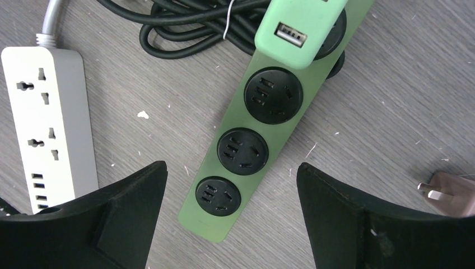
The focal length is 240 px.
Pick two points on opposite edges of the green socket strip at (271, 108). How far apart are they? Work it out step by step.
Real span ≈ 4.5 cm
Edges: (237, 87), (296, 124)
Apparent span = √((296 - 237)² + (124 - 87)²) = 70 px
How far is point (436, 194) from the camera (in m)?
0.171
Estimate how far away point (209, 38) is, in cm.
18.7
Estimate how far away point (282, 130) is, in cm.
15.9
